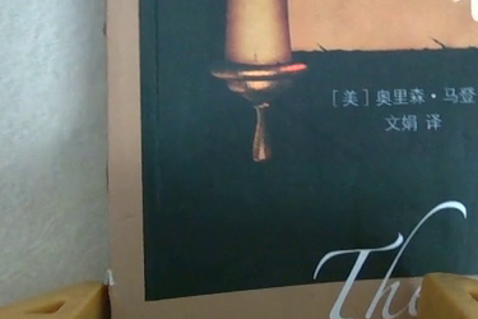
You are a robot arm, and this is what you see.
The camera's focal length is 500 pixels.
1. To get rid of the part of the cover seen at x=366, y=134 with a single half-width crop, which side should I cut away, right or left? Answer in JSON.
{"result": "right"}
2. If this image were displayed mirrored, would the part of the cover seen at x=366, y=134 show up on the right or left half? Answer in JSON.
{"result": "left"}
